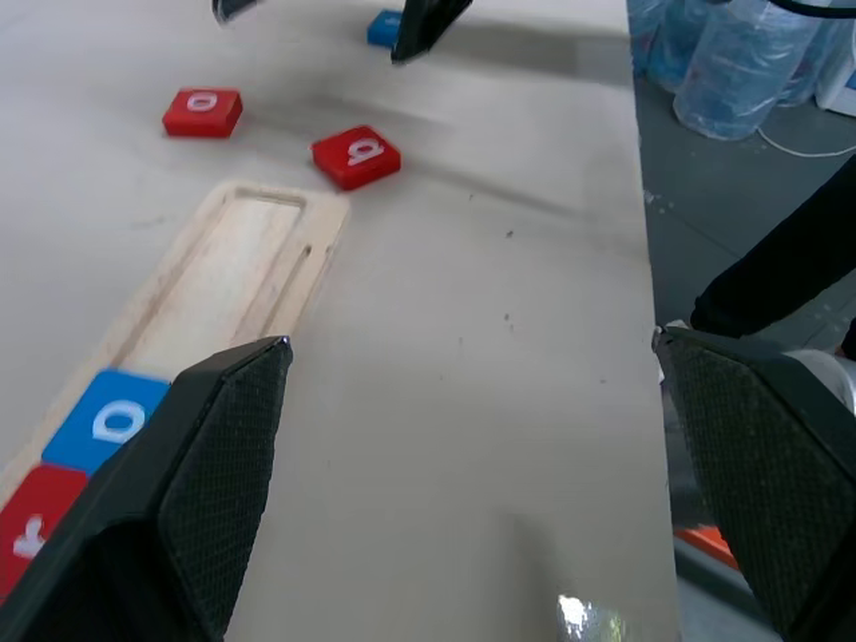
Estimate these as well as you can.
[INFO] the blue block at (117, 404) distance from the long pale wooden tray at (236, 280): 6.0 centimetres
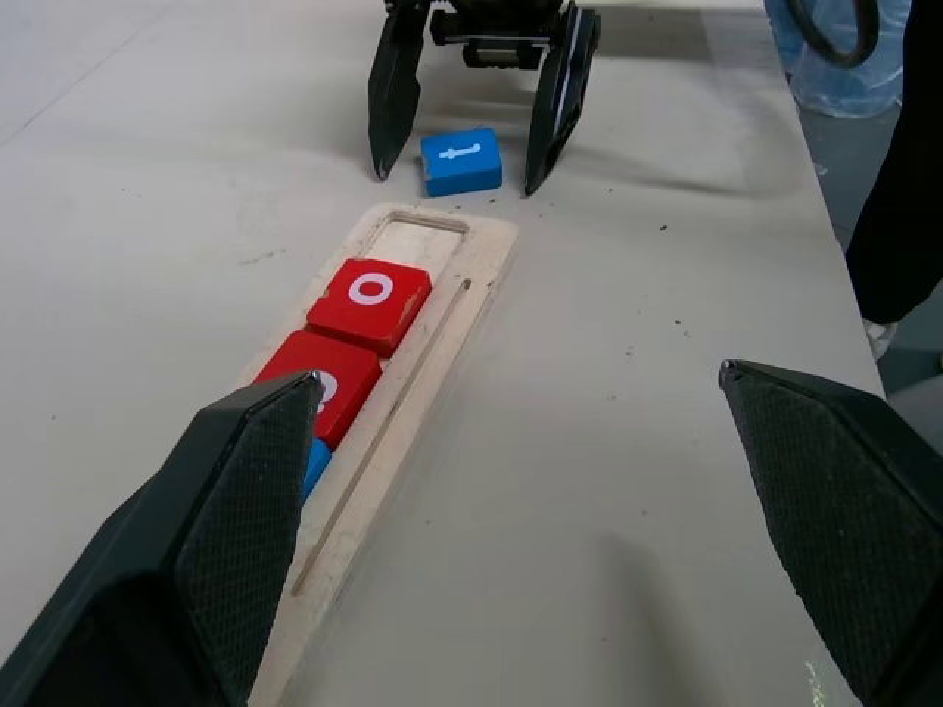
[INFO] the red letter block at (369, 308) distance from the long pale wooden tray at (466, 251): 4.4 centimetres
